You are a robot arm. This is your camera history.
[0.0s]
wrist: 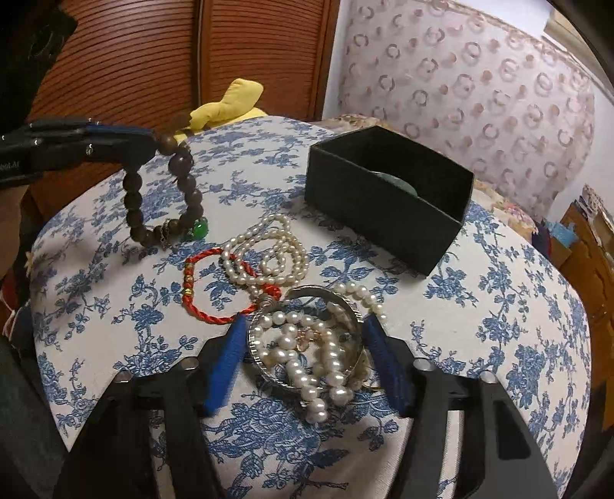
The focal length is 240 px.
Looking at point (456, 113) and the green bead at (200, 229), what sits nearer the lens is the green bead at (200, 229).
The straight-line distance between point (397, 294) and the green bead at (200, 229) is 15.5 centimeters.
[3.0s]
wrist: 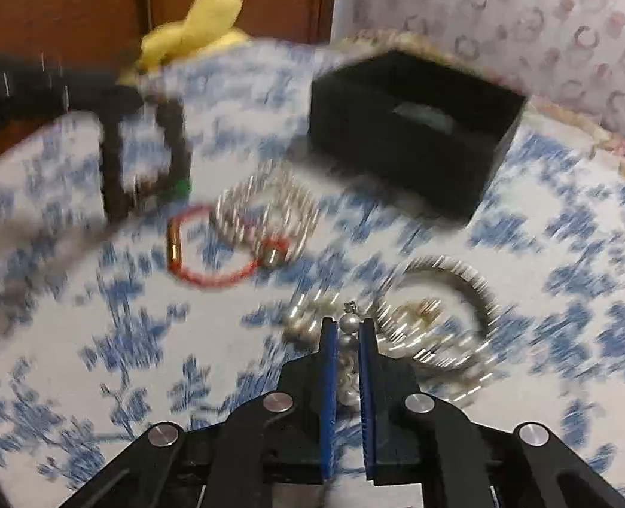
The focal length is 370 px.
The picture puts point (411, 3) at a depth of 174.7 centimeters.
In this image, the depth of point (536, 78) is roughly 158.9 centimeters.
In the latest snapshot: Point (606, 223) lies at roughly 22.2 centimeters from the camera.
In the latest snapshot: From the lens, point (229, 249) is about 19.7 centimeters away.
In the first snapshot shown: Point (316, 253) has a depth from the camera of 17.5 centimeters.
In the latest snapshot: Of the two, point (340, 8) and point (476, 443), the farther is point (340, 8).
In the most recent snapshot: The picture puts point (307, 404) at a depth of 8.2 centimeters.
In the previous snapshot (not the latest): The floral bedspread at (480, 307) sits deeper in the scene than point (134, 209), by 3.4 centimeters.
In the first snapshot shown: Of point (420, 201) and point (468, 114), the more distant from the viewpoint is point (468, 114).
